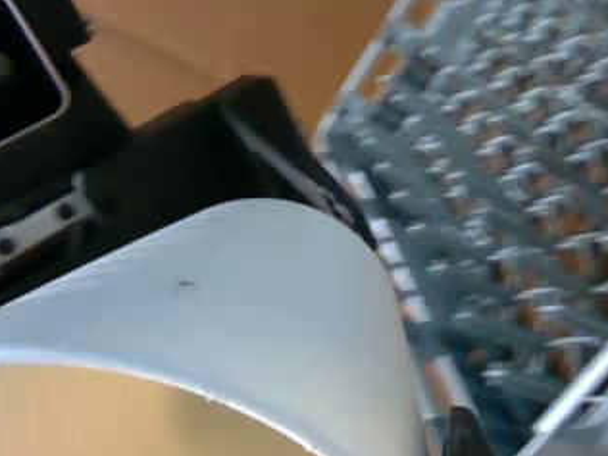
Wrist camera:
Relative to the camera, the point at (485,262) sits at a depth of 52 centimetres.
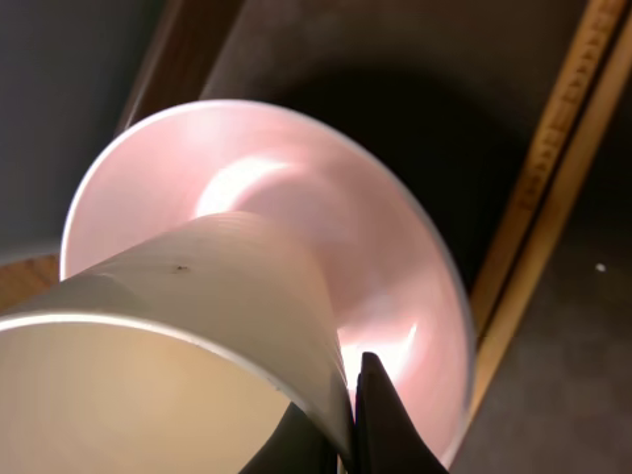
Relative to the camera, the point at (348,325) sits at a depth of 15 centimetres.
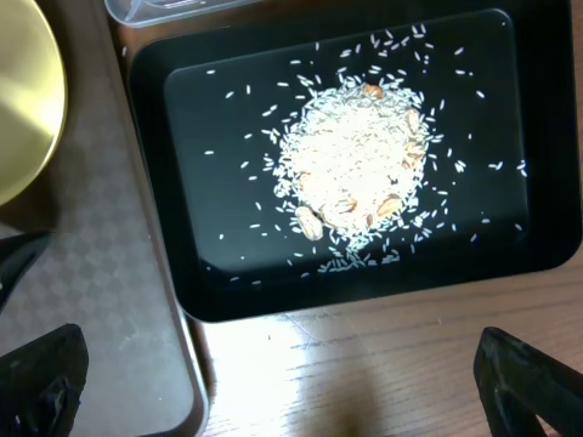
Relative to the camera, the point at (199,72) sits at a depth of 28 centimetres.
